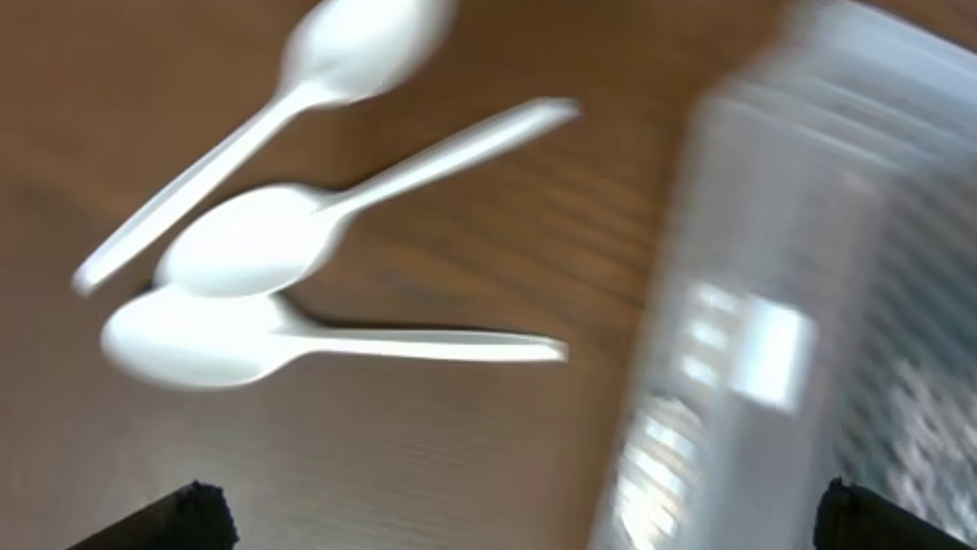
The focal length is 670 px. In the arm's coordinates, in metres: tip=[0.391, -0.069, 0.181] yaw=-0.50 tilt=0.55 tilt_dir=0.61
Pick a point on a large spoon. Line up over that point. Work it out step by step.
Large spoon: at (263, 237)
Spot straight below the gripper: (396, 383)
Offset right in the image ≈ -0.052 m
Offset up in the image ≈ 0.058 m
Image right, in the arm's axes = (cos(yaw), sin(yaw)) = (cos(-0.50), sin(-0.50)) = (0.878, -0.479)
Image up, in the arm's axes = (-sin(yaw), cos(yaw)) = (0.479, 0.878)
Move = offset right × image right + offset up × image up = -0.052 × (0.878, -0.479) + 0.058 × (0.479, 0.878) = (-0.018, 0.076) m
New position = tip + move = (0.391, -0.069) + (-0.018, 0.076) = (0.373, 0.007) m
Length of the move = √((-0.018)² + 0.076²) = 0.078 m
Lined up to begin with (within 0.02 m)? 0.078 ≥ 0.02, so no
